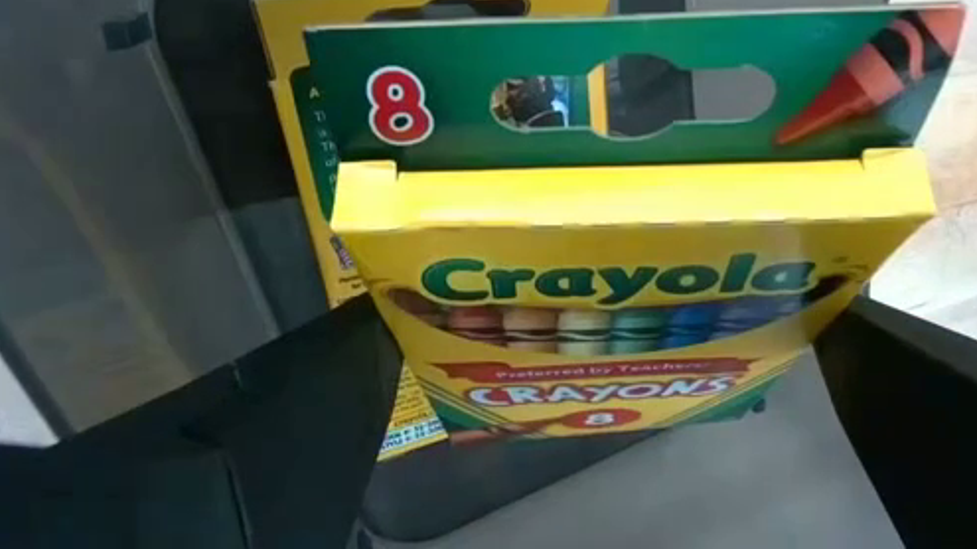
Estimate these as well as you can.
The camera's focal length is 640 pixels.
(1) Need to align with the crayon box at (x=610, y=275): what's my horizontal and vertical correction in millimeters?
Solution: left 3; up 19
